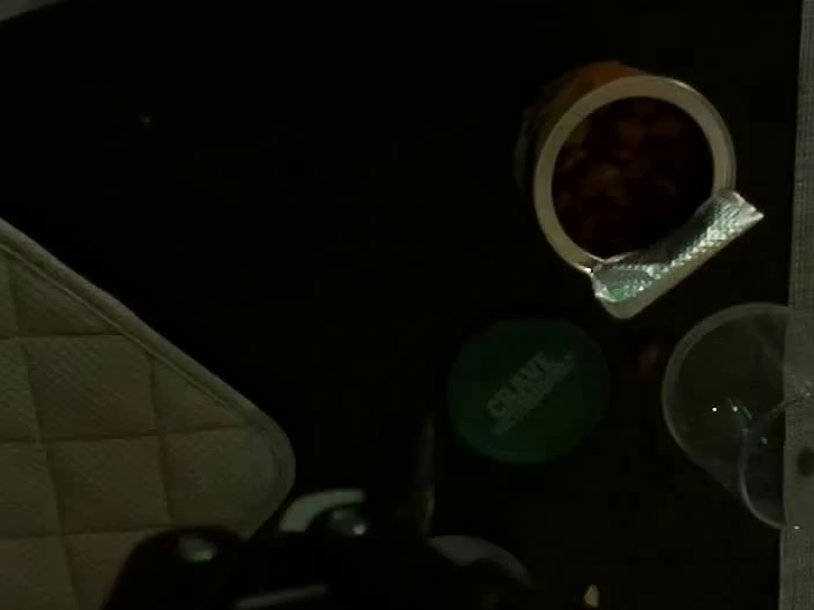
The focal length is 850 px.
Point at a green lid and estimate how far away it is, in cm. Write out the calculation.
Position in the image: (528, 392)
Opposite edges: (444, 391), (608, 391)
Size in pixels = 608 − 444 = 164 px
True size ≈ 8.8 cm
Distance = focal length × true size / size in pixels = 850 × 8.8 / 164 = 45.6 cm
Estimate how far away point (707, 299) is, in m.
0.443
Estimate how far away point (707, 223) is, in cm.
35.9
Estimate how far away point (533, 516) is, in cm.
48.3
